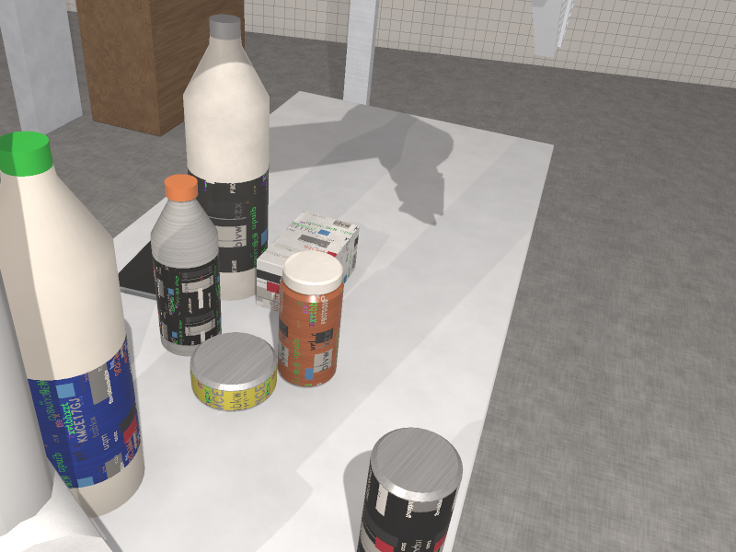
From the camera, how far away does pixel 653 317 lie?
6.479ft

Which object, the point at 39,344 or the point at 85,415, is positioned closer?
the point at 39,344

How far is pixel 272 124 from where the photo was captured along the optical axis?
1.239 meters

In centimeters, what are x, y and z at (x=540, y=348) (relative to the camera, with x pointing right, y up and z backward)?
(45.5, -19.1, -181.4)

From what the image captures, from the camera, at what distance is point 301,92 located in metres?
1.383

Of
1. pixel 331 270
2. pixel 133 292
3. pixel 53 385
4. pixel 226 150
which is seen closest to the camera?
pixel 53 385

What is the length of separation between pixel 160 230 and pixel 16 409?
352 mm

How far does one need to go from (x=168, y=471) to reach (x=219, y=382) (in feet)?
0.301

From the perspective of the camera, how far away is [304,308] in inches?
25.22

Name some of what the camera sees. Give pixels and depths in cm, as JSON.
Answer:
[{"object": "can", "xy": [234, 371], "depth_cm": 66.4}, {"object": "bottle", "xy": [69, 327], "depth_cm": 45.1}]

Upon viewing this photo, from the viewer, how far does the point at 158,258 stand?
0.663 m

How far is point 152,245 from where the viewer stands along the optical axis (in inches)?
26.15

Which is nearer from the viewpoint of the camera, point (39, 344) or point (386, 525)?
point (39, 344)

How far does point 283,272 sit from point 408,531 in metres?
0.265

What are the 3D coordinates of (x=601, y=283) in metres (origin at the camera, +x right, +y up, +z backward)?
(0.711, -0.024, -2.094)

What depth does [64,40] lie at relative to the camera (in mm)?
2528

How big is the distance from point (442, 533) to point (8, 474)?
0.299 metres

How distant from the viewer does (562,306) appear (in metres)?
1.977
